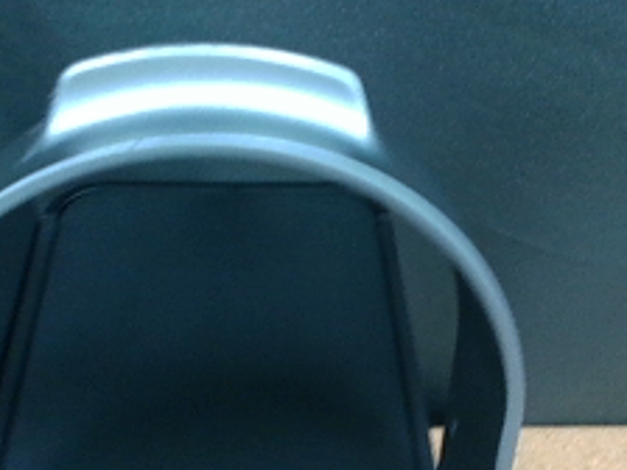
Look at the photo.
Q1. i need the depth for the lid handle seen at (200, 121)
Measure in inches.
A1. Roughly 5.4 in

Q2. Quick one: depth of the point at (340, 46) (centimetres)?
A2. Roughly 39.2 cm

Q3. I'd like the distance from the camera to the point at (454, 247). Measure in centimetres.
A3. Roughly 14.5 cm

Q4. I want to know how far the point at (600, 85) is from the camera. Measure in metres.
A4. Roughly 0.381 m

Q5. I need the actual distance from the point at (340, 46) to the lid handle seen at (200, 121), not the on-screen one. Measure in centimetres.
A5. Roughly 26.6 cm

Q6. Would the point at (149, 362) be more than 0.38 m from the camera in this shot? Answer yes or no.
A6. No

